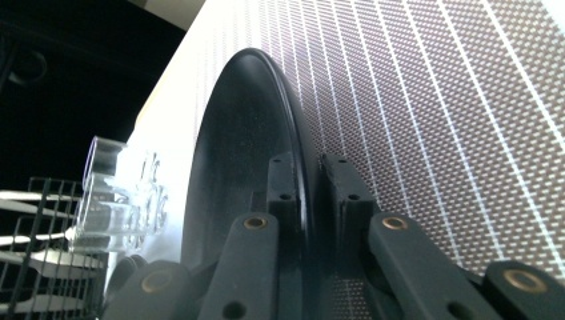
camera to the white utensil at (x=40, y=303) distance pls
41.0 cm
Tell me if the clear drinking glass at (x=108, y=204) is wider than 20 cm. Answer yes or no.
no
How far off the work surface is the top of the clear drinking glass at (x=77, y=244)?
8.1 cm
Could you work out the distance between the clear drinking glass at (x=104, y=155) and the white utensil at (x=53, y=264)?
20.1 cm
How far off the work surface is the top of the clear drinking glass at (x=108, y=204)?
7.8 cm
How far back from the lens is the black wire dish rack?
41.5 cm
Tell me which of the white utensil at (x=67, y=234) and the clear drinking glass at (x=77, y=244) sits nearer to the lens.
the clear drinking glass
